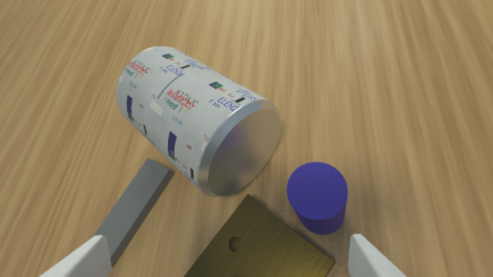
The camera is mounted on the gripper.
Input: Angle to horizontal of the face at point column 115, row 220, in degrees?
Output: 0°
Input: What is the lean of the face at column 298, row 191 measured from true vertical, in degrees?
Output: 90°
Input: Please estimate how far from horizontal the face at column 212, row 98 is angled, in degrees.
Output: 13°
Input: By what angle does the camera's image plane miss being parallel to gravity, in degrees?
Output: 58°
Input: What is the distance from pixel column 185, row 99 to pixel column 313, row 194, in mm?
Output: 91 millimetres
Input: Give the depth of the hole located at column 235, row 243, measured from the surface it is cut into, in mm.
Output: 7 millimetres
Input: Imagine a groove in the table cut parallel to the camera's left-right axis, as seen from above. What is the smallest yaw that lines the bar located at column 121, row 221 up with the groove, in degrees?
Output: 59°
